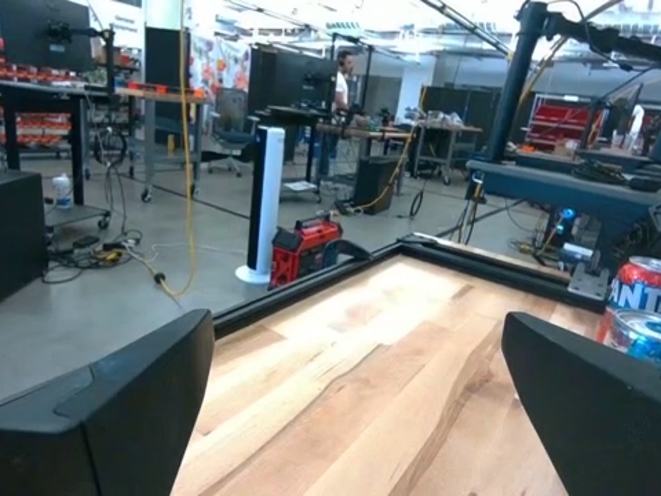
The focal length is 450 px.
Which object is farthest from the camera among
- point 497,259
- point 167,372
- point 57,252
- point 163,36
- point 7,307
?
point 163,36

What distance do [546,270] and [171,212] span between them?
11.000 feet

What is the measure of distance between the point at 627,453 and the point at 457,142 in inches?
215.76

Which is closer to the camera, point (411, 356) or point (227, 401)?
point (227, 401)

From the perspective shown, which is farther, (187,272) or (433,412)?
(187,272)

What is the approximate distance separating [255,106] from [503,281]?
9.687 ft

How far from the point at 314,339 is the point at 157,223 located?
10.478ft

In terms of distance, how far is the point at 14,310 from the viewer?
1964 millimetres

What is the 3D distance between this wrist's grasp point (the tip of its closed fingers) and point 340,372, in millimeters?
350

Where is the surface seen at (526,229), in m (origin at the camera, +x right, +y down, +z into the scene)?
(1.767, -0.167, 4.054)

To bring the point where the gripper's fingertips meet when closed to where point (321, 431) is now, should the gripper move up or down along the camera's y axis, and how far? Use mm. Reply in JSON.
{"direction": "down", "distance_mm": 129}

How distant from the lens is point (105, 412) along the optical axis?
0.198 ft

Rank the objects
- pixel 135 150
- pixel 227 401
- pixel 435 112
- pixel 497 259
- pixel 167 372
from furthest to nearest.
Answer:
pixel 435 112, pixel 135 150, pixel 497 259, pixel 227 401, pixel 167 372

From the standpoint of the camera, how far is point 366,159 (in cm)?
435.0

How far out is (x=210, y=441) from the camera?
1.098ft

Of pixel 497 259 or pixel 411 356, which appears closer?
pixel 411 356

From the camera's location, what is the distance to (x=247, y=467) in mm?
317

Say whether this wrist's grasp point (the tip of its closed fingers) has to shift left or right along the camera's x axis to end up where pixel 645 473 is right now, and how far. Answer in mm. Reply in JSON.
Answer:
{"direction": "right", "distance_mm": 41}

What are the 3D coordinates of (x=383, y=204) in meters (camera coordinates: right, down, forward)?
(0.536, -0.440, 4.561)

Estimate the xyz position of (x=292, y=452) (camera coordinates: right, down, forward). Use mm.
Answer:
(-29, 155, 336)

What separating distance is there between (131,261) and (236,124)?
2.442 metres

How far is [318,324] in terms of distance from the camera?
1.745 ft

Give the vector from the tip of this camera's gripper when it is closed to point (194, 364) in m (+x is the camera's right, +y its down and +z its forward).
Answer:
(-0.036, 0.004, -0.018)

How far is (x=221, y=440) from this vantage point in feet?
1.108

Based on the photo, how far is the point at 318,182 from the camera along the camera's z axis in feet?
14.631

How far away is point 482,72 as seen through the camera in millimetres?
5162

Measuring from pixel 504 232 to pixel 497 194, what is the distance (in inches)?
112.78
